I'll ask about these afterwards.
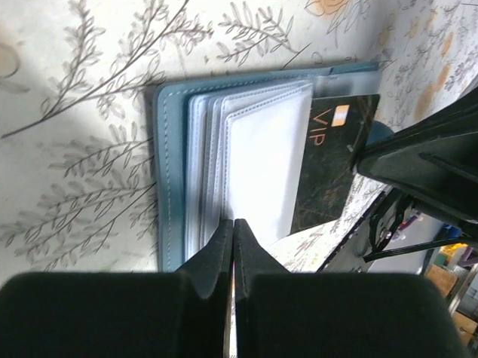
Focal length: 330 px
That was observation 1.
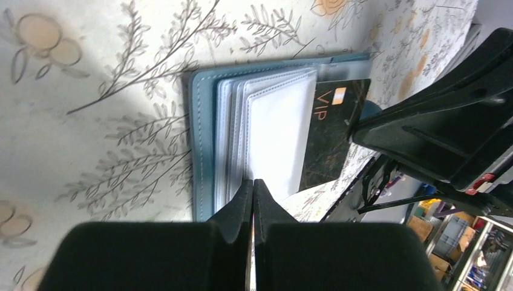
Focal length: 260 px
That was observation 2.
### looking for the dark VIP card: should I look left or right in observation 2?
right

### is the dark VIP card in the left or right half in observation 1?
right

